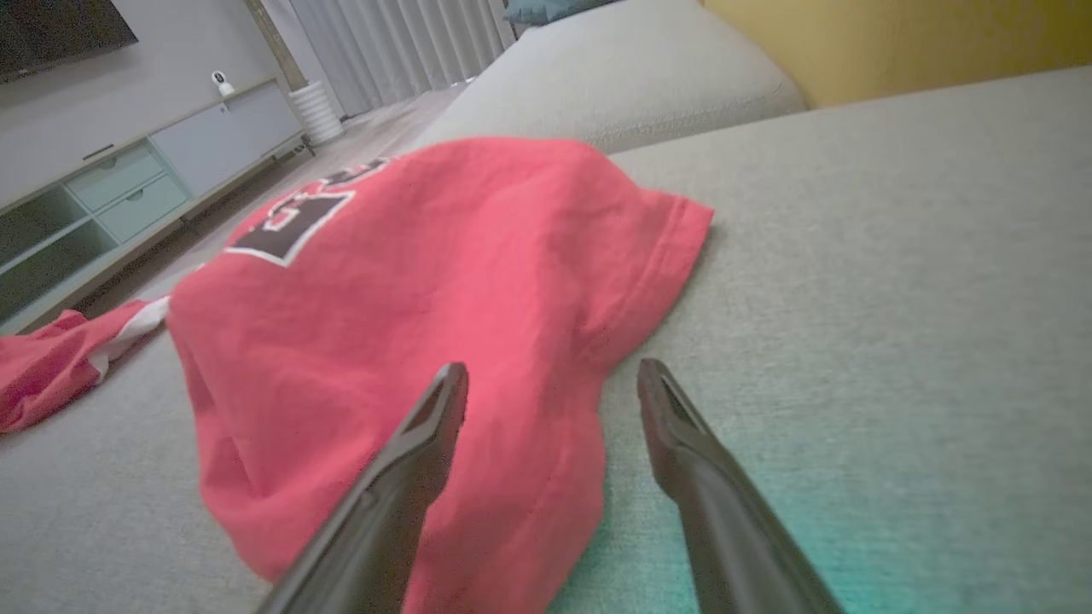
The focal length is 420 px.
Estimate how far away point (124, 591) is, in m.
0.14
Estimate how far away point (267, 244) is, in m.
0.14
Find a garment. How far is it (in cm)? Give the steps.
Location: (483, 252)
Endpoints: (192, 274), (599, 426)
Size in pixels = √((599 − 192)² + (426 − 274)²) = 434 px
Actual size ≈ 14.1 cm
Distance from the camera = focal length × actual size ÷ size in pixels = 420 × 14.1 ÷ 434 = 13.6 cm
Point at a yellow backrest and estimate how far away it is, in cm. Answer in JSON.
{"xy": [858, 49], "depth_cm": 37.8}
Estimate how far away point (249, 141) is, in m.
2.31
